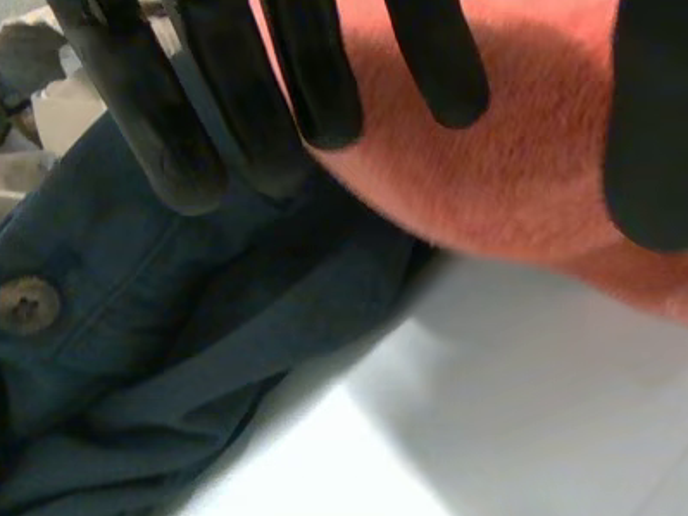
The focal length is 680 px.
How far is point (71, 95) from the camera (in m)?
0.294
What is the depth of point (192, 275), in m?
0.201
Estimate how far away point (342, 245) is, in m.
0.212
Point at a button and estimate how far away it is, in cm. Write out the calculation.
Pixel: (26, 309)
Opposite edges: (26, 276), (26, 335)
Apparent size = 335 - 276 = 59 px
True size ~ 1.7 cm
Distance = focal length * true size / apparent size = 680 * 1.7 / 59 = 19.6 cm
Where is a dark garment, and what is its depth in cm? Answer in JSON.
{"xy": [95, 356], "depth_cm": 20.0}
